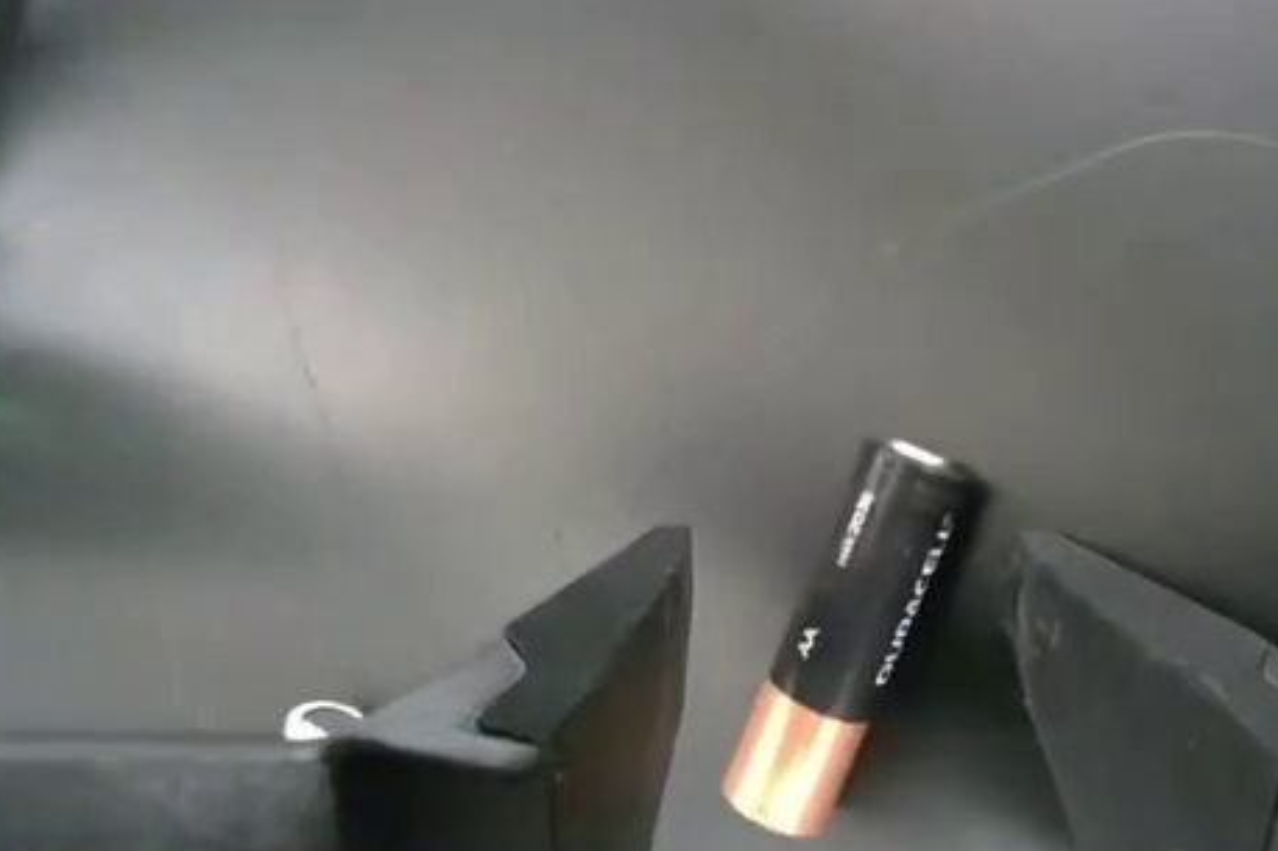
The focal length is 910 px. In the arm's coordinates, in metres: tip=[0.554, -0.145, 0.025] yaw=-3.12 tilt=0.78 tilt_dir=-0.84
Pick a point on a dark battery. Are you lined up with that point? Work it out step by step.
Dark battery: pixel (869, 634)
Where the gripper would land if it went straight down: (862, 570)
Error right in the picture ≈ 0.001 m
Error up in the picture ≈ -0.008 m
Picture right, in the arm's axes = (cos(yaw), sin(yaw)) = (cos(-3.12), sin(-3.12)) = (-1.000, -0.022)
Picture up, in the arm's axes = (-sin(yaw), cos(yaw)) = (0.022, -1.000)
Move = error right × picture right + error up × picture up = 0.001 × (-1.000, -0.022) + (-0.008) × (0.022, -1.000) = (-0.001, 0.008) m
Target = tip + move = (0.554, -0.145) + (-0.001, 0.008) = (0.553, -0.137) m
Distance to move = √((-0.001)² + 0.008²) = 0.008 m
Lined up (within 0.02 m)? 0.008 < 0.02, so yes
